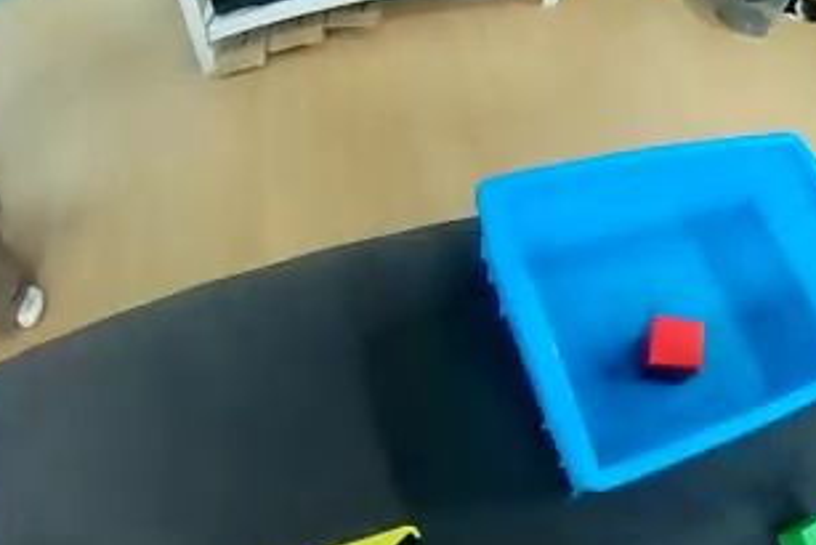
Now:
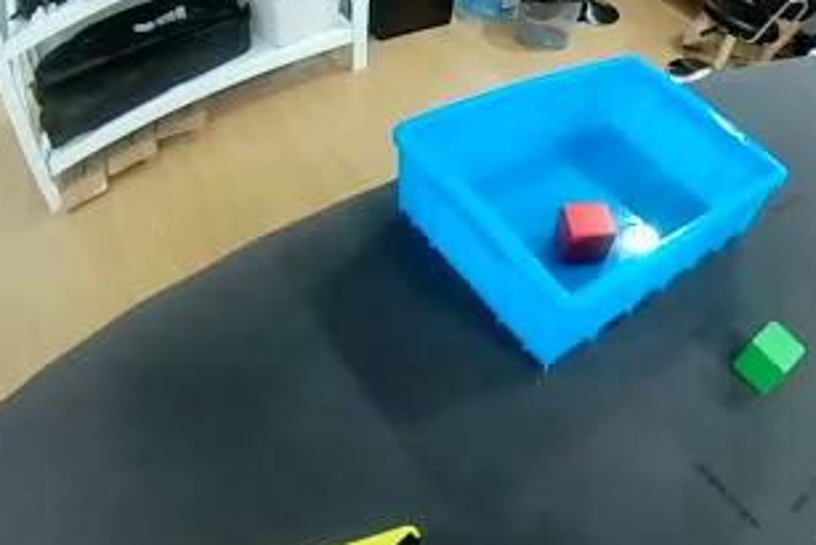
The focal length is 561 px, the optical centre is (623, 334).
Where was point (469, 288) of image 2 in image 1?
[529, 376]
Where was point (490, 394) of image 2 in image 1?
[511, 504]
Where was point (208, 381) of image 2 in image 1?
[246, 398]
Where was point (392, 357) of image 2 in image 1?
[426, 433]
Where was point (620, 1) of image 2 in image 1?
out of view
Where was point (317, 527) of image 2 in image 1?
out of view
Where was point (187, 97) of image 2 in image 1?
out of view
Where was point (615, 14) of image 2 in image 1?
out of view
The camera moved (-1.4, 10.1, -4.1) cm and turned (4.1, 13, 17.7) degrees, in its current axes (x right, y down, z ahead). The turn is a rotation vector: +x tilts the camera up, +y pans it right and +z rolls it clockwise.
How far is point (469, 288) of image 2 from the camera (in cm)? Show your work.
In image 1: (529, 376)
Lens distortion: small
Without the rotation = (529, 376) rotated by (-4.1, -13, -17.7) degrees = (416, 469)
Disparity in y = 469 − 288 = 181 px
Pixels from centre = 469 − 334 = 135 px
Depth = (focal length × move down − pixels from centre × move ahead) ÷ disparity = (561 × 10.1 − 135 × (-4.1)) ÷ 181 = (5666.1 − (-553.5)) ÷ 181 = 6219.6 ÷ 181 = 34.4 cm
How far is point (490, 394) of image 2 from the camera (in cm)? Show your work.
In image 1: (511, 504)
Lens distortion: too large to triangulate
Depth ≈ 30.2 cm
